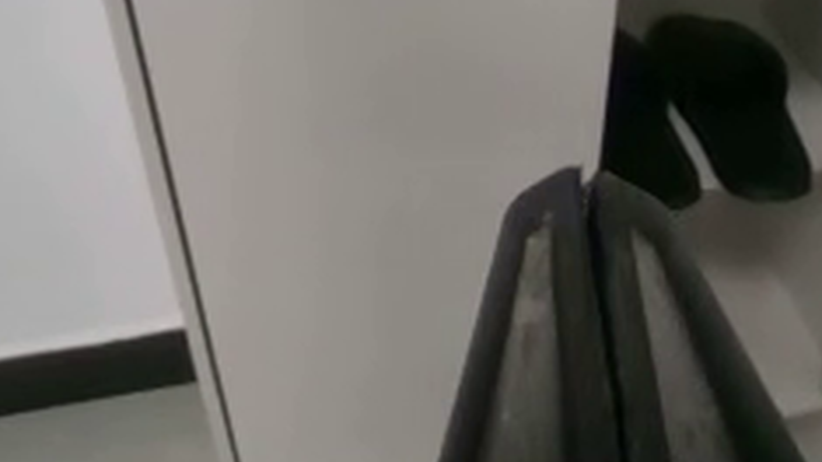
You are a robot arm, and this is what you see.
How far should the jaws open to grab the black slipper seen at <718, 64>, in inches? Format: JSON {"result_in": 3.7}
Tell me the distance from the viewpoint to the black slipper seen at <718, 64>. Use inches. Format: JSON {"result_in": 38.7}
